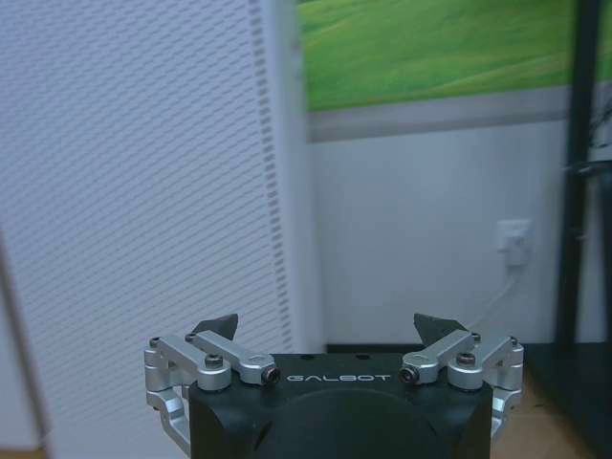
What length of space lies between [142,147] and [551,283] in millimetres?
1095

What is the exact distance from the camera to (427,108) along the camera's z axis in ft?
3.32

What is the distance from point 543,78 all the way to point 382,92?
40.5cm

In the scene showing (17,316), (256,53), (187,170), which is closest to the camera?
(256,53)

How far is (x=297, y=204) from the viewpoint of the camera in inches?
25.67

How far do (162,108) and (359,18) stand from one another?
0.66 meters

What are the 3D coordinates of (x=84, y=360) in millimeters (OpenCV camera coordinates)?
(-425, 239, 716)

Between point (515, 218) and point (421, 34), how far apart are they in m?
0.56

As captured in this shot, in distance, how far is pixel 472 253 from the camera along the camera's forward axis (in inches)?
42.49

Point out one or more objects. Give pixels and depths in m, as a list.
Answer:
- white perforated appliance (135, 191): 0.623 m

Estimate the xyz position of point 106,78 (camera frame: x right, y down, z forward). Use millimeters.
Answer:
(-315, -247, 588)

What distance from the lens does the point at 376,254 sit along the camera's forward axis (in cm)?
112.6

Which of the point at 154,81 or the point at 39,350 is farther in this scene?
the point at 39,350

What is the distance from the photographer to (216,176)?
596 mm

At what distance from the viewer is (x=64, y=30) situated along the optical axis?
0.58 meters

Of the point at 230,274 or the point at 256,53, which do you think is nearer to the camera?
the point at 256,53

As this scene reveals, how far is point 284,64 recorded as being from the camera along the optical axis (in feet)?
1.98

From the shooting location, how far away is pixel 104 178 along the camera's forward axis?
625 millimetres
